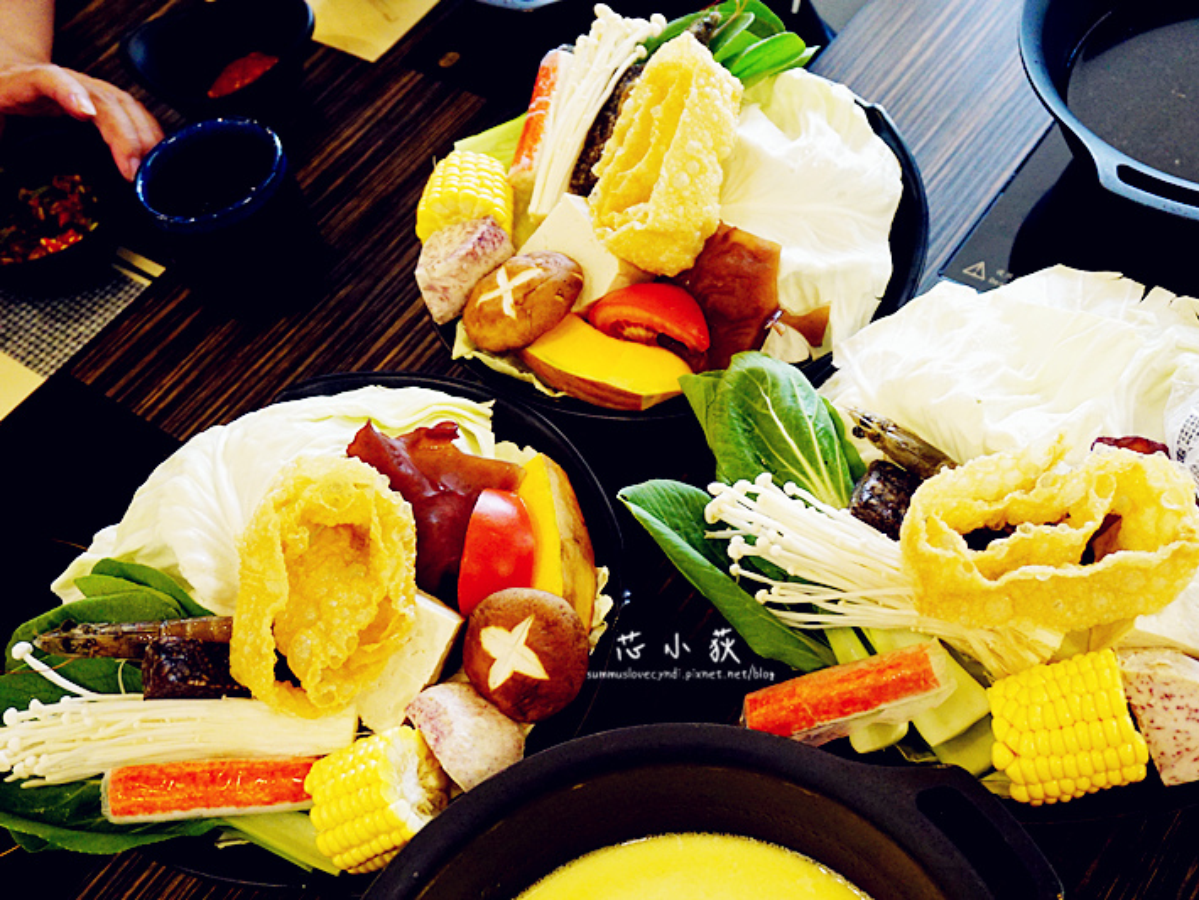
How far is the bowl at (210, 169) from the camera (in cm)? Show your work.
Endpoints: (136, 177), (285, 176)
Physical span ≈ 7.9 cm
Apparent span = √((285 - 136)² + (177 - 176)²) = 149 px
Focal length ≈ 1460 px
Distance from the camera = focal length · physical span / apparent span = 1460 · 7.9 / 149 = 77.4 cm
